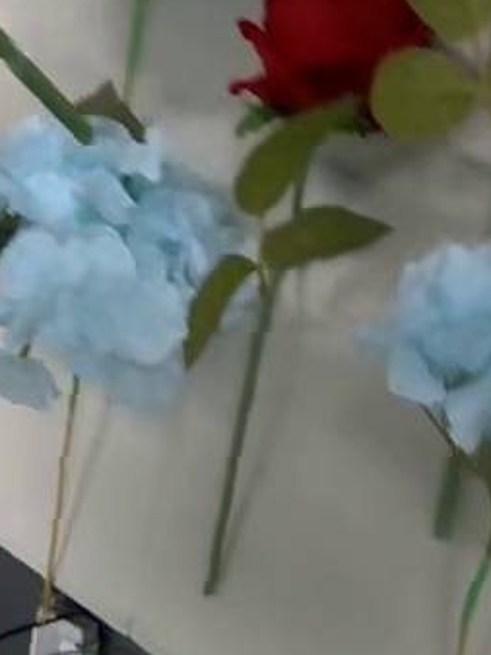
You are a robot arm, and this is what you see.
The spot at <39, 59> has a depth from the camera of 48 centimetres.
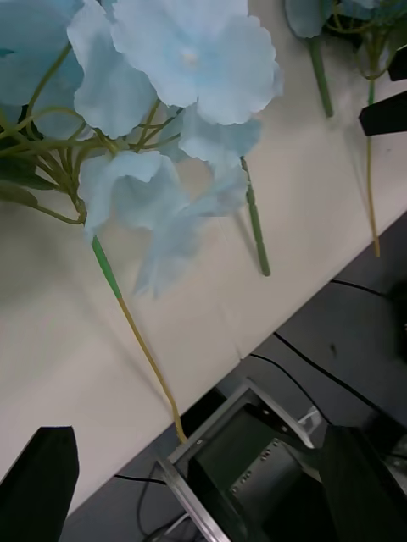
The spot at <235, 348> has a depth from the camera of 27 centimetres.
